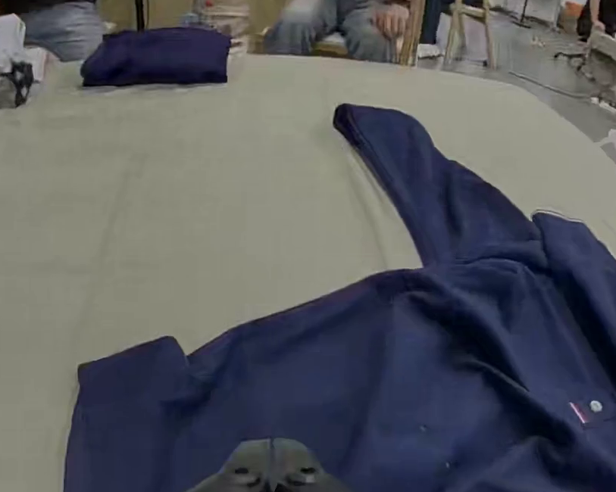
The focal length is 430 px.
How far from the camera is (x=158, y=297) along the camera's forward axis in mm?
362

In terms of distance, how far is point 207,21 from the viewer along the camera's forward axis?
5.113 feet

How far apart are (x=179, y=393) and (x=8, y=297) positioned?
0.210 m

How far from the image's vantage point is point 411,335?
333 mm

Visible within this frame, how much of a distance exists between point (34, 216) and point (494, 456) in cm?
51.5

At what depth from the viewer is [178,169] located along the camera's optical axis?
0.530 meters

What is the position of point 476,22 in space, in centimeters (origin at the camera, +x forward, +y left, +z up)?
(303.1, -138.8, 179.9)

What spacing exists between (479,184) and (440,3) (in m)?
2.920

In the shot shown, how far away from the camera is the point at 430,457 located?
0.251 m

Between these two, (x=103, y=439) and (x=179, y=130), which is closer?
(x=103, y=439)

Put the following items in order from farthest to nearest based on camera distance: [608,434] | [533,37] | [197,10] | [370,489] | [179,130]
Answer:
[533,37], [197,10], [179,130], [608,434], [370,489]

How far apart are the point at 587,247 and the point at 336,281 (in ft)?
0.970

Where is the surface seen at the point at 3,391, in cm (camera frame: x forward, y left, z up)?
(26.7, 23.6, -11.4)

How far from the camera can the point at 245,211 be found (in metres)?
0.470

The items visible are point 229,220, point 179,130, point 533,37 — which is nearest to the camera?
point 229,220

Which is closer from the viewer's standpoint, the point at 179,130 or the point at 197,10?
the point at 179,130

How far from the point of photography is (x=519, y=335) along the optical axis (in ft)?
1.118

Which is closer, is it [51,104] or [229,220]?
[229,220]

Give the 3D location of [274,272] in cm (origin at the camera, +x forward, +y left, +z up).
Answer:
(40.0, 3.1, -2.4)

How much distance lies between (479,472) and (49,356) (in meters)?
0.334

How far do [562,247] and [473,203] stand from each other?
121 mm

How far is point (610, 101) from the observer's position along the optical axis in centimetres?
299.1

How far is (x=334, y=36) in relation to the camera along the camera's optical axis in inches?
50.87
